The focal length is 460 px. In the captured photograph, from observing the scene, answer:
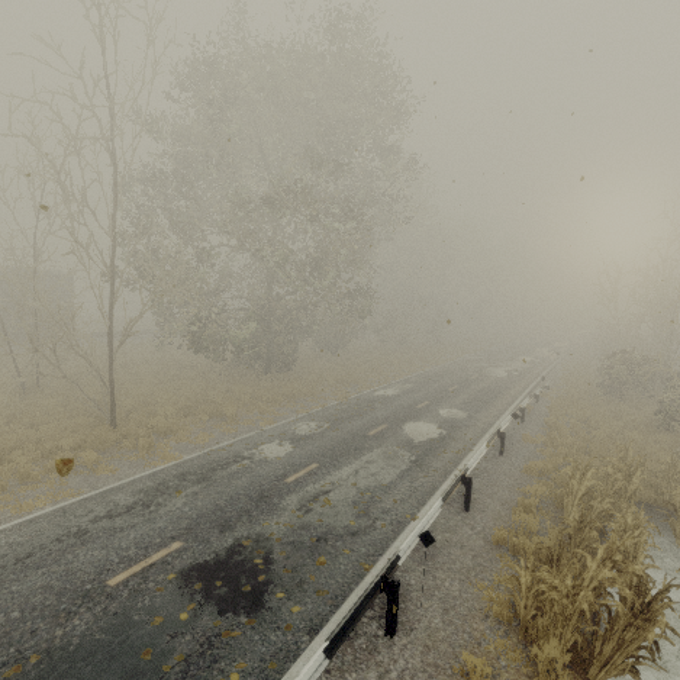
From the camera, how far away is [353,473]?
519 inches

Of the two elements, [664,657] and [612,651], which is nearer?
[612,651]

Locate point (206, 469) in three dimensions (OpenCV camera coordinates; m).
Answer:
(-3.69, 3.64, 13.19)

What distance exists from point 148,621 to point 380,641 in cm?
357

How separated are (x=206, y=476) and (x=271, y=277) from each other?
1527 centimetres

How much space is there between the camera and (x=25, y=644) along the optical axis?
21.8 feet

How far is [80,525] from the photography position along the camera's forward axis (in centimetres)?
994

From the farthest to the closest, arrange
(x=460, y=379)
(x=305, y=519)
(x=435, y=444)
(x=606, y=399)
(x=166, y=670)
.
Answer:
(x=460, y=379), (x=606, y=399), (x=435, y=444), (x=305, y=519), (x=166, y=670)

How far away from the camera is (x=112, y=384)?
16865mm

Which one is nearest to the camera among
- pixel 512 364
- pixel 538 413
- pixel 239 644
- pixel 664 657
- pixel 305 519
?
pixel 239 644

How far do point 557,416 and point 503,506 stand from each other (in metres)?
11.3

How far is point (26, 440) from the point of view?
49.7 ft

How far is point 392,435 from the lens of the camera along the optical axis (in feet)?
55.2

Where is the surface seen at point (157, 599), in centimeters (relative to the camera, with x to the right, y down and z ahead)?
(-293, 423, 764)

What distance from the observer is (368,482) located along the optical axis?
41.6 ft

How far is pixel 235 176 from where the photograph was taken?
23465 millimetres

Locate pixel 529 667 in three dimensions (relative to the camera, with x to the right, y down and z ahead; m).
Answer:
(2.86, 4.92, 6.69)

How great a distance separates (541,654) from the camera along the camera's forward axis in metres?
6.26

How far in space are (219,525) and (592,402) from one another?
74.2 ft

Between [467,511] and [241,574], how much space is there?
5.98 meters

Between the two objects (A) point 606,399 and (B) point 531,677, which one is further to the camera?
(A) point 606,399

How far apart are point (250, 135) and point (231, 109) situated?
4.24 m

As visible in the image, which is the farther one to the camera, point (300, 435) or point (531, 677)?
point (300, 435)
